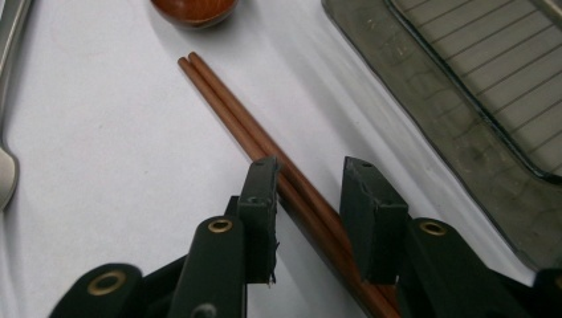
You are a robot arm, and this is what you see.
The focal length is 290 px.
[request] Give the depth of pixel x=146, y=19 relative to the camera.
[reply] Approximately 13.7 centimetres.
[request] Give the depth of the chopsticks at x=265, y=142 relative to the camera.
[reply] Approximately 11.5 centimetres.
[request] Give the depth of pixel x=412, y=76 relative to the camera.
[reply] Approximately 10.5 centimetres.
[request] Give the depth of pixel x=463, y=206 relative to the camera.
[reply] Approximately 11.2 centimetres.
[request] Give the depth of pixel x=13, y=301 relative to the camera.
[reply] Approximately 9.7 centimetres.
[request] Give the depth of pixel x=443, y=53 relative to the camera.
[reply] Approximately 12.9 centimetres.
